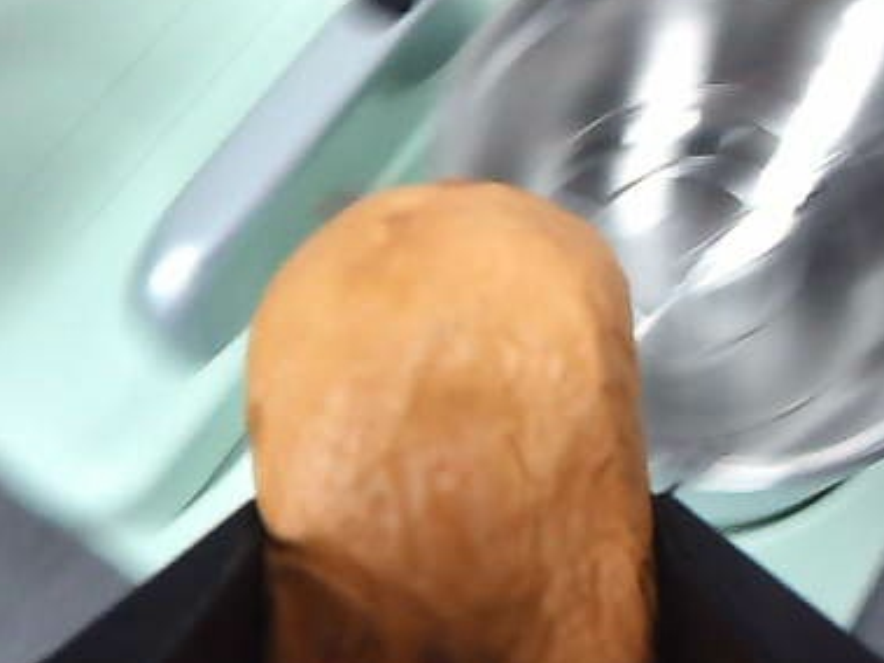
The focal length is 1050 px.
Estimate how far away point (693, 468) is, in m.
0.240
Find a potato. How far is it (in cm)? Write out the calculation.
Location: (458, 498)
Opposite edges: (266, 526), (651, 508)
Span in pixels = sqrt((651 - 266)**2 + (526 - 508)**2) = 385 px
Actual span ~ 4.2 cm
Depth = focal length * actual span / span in pixels = 1050 * 4.2 / 385 = 11.5 cm
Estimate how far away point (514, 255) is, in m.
0.117
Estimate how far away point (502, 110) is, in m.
0.285
